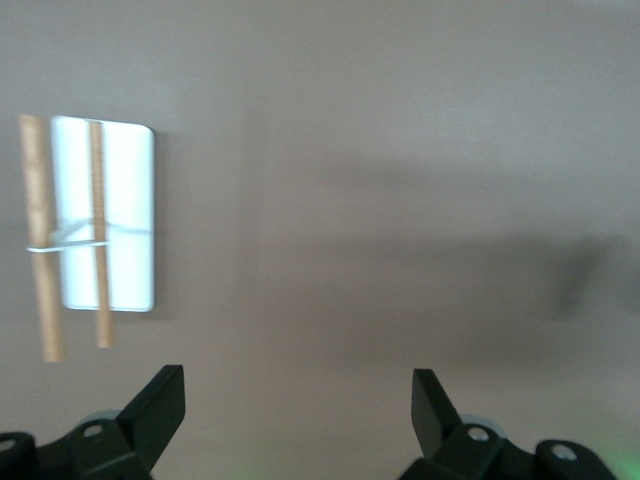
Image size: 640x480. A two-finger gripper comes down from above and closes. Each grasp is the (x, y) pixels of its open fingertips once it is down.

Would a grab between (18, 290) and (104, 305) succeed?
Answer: No

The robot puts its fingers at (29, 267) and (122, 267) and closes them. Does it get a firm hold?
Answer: Yes

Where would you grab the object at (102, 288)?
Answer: [[75, 217], [79, 265]]

